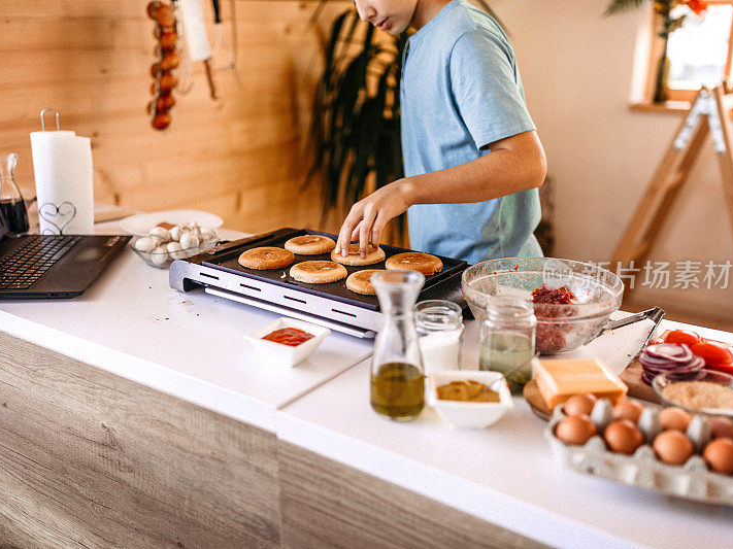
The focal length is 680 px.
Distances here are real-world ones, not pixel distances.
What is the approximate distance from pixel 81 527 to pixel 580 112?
3242mm

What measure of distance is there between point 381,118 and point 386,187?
77.5 inches

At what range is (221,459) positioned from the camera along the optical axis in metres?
1.12

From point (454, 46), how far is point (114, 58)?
156cm

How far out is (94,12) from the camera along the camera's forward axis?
243 cm

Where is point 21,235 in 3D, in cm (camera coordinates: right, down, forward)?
(-93, -11, 182)

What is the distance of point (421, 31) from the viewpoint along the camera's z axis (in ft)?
5.43

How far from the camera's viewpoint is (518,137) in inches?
56.8

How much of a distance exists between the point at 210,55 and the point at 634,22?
2176 millimetres

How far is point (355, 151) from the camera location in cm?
335

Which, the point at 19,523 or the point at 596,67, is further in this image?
the point at 596,67

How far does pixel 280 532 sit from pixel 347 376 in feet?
0.88

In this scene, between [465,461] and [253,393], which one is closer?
[465,461]

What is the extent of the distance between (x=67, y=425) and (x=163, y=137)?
5.56 ft

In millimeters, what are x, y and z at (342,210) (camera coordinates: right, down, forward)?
(-127, -341, 3616)

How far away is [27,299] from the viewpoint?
4.75ft

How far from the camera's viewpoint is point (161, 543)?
1.29 meters

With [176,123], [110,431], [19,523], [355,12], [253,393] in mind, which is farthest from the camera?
[355,12]

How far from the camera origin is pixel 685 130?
3.12 meters

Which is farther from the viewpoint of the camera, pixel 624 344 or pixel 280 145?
pixel 280 145

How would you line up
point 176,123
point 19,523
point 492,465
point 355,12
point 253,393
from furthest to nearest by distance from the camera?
point 355,12
point 176,123
point 19,523
point 253,393
point 492,465

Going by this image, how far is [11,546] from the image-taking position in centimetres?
164

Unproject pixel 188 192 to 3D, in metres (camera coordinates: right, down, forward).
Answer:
(-0.79, -0.36, 2.98)
